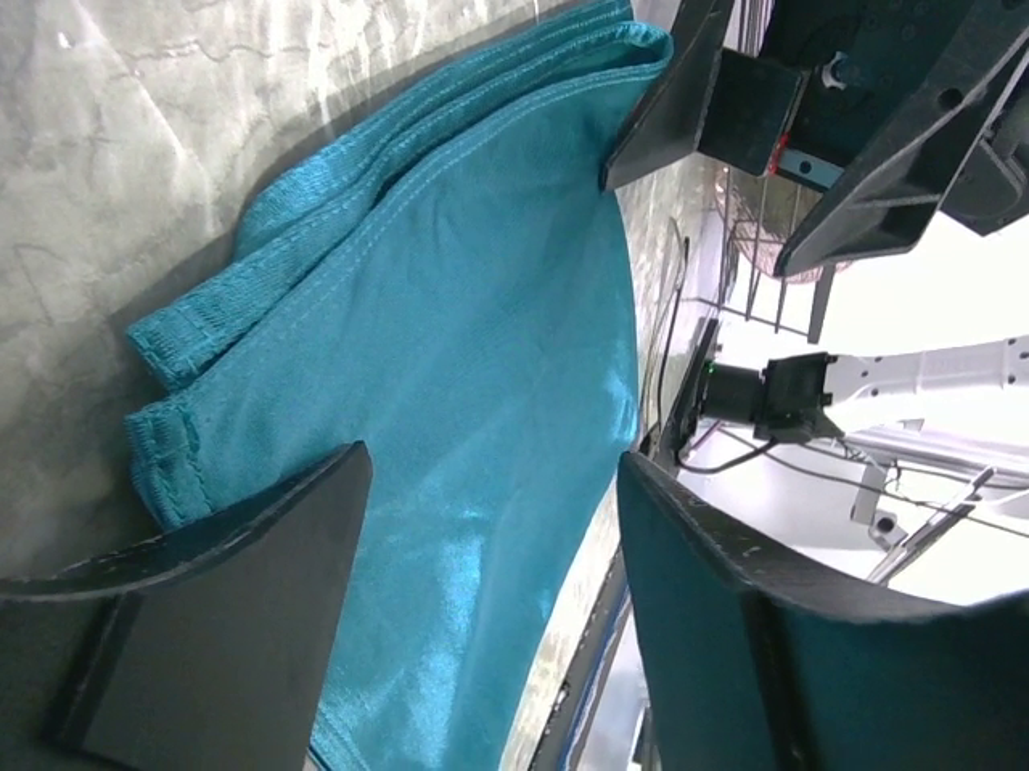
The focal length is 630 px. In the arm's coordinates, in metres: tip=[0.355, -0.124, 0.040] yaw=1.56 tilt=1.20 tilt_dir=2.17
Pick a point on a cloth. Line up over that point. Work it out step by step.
Cloth: at (423, 297)
Spot straight below the gripper: (383, 441)
Error right in the picture ≈ 0.020 m
Error up in the picture ≈ 0.034 m
Picture right, in the arm's axes = (cos(yaw), sin(yaw)) = (cos(1.56), sin(1.56)) = (0.011, 1.000)
Picture up, in the arm's axes = (-sin(yaw), cos(yaw)) = (-1.000, 0.011)
Move = error right × picture right + error up × picture up = 0.020 × (0.011, 1.000) + 0.034 × (-1.000, 0.011) = (-0.034, 0.020) m
Goal = tip + move = (0.355, -0.124) + (-0.034, 0.020) = (0.321, -0.104) m
Distance to move = √((-0.034)² + 0.020²) = 0.039 m
Already lined up (within 0.02 m)? 0.039 ≥ 0.02, so no
